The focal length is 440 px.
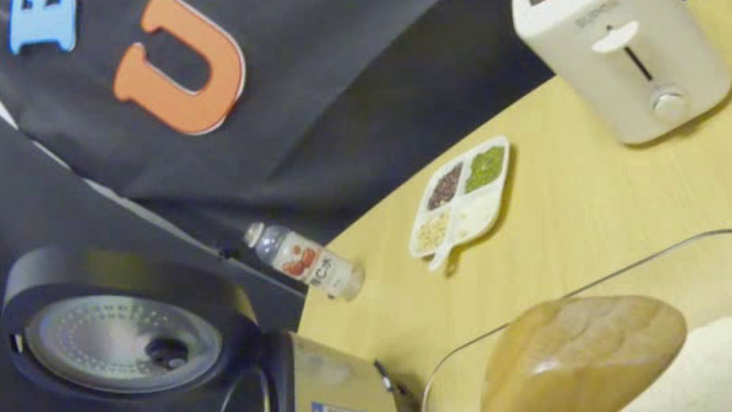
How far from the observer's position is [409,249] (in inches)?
22.11

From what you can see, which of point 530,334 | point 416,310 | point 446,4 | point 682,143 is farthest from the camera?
point 446,4

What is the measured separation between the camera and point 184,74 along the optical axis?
0.756 metres

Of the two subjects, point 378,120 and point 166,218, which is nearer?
point 378,120

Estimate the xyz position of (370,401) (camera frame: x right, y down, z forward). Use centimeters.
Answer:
(-0.7, 17.6, 32.1)

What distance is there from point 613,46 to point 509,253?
24.5cm

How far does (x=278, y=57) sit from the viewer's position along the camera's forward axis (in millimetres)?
703

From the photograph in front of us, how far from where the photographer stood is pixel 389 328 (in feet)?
1.691

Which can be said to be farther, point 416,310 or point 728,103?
point 416,310

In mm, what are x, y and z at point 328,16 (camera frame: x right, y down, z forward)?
(-84, -338, 641)

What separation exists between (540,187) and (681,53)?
0.222 m

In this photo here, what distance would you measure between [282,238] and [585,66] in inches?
17.89

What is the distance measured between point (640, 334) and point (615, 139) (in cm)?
37.0

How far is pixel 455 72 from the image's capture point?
648 mm

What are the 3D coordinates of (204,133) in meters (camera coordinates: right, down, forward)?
(-0.338, -0.165, 0.830)

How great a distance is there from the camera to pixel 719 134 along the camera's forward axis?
25.7 cm

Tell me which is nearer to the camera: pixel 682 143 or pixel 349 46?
pixel 682 143

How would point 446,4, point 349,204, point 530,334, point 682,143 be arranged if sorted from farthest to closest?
point 349,204 > point 446,4 > point 682,143 > point 530,334

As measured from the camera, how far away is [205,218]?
0.970 m

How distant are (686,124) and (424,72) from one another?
44.1cm

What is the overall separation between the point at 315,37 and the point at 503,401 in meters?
0.701

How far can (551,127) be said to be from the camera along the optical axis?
467 mm

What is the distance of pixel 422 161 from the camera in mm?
774
